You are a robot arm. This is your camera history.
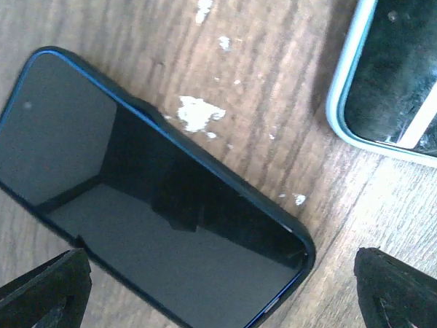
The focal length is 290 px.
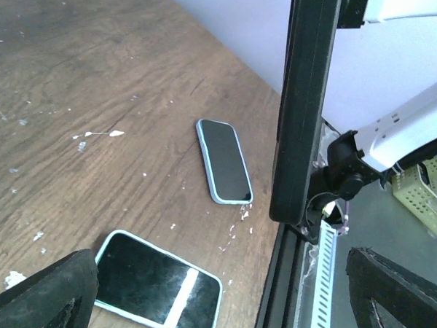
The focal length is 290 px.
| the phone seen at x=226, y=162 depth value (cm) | 46.3 |
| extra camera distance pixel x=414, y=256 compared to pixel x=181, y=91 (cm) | 17.3 |
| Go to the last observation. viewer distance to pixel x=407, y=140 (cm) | 39.0 |
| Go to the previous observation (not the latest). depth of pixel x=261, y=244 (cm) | 12.1 |
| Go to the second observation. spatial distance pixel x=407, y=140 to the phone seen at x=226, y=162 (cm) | 26.1 |
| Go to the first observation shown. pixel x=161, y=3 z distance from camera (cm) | 11.9 |
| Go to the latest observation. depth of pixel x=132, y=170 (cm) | 37.4 |
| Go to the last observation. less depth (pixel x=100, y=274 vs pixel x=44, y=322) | pixel x=44, y=322 |
